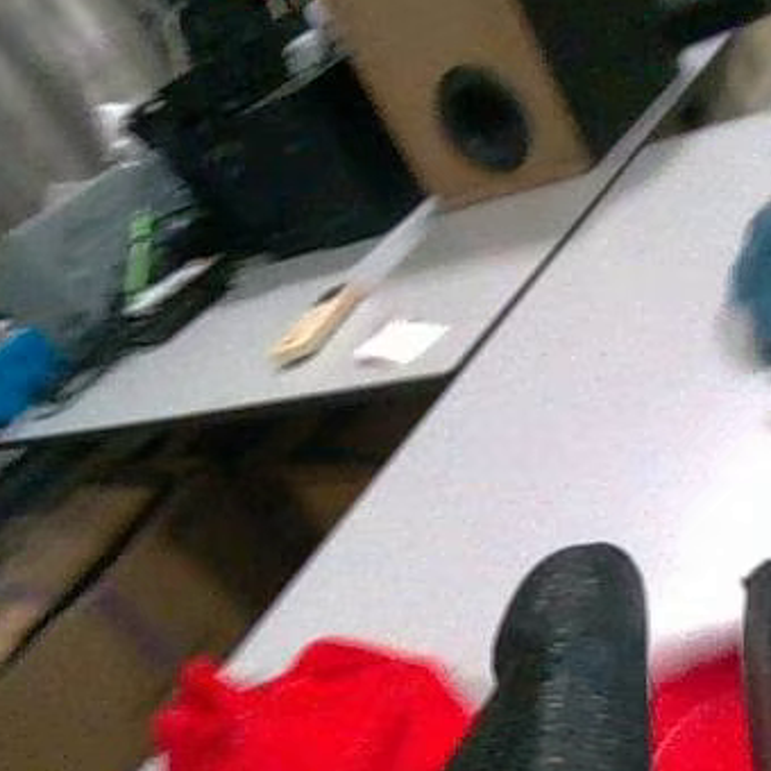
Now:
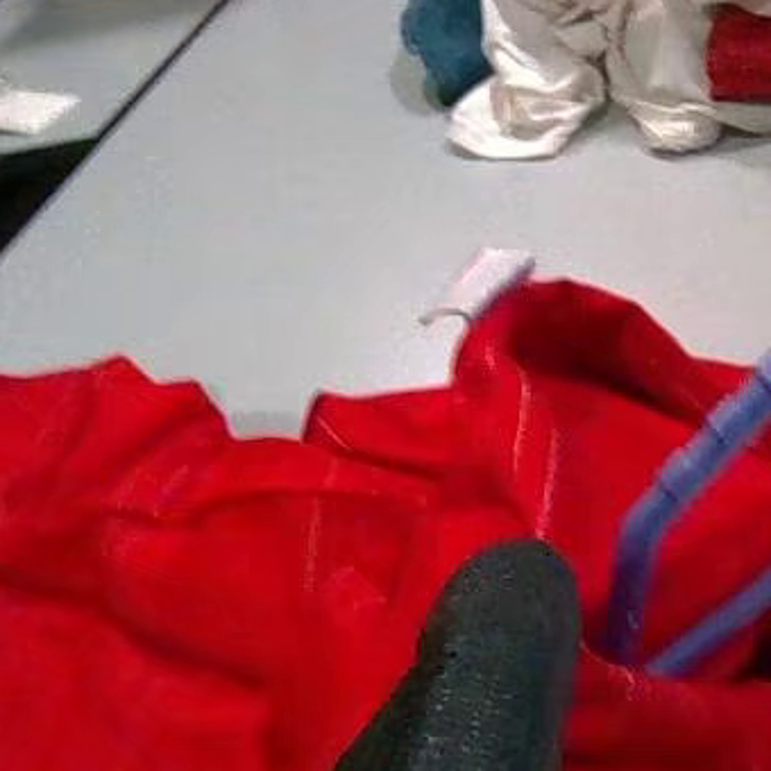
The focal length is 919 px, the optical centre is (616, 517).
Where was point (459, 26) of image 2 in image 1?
out of view
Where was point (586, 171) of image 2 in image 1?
out of view
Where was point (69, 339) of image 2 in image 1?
[403, 599]
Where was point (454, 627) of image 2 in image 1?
on the gripper
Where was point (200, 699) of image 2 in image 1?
out of view
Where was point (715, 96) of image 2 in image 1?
out of view
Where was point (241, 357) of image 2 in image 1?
hidden
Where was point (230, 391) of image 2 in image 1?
hidden
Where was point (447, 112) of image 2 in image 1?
out of view
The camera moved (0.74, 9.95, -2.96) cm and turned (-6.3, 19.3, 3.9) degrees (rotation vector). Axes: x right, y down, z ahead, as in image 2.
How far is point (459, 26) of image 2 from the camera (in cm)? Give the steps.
Match in image 1: out of view, so can't triangulate
Depth ≈ 54.8 cm
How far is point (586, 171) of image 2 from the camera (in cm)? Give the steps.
Match in image 1: out of view, so can't triangulate
Depth ≈ 47.0 cm
